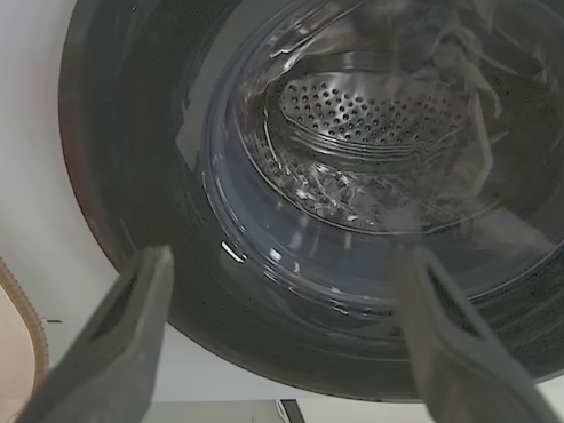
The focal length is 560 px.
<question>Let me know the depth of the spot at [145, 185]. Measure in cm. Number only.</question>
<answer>44.7</answer>
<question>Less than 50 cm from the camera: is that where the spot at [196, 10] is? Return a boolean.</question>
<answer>True</answer>
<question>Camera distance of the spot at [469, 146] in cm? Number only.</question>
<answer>45.3</answer>
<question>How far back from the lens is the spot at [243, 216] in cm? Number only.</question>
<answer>49.0</answer>
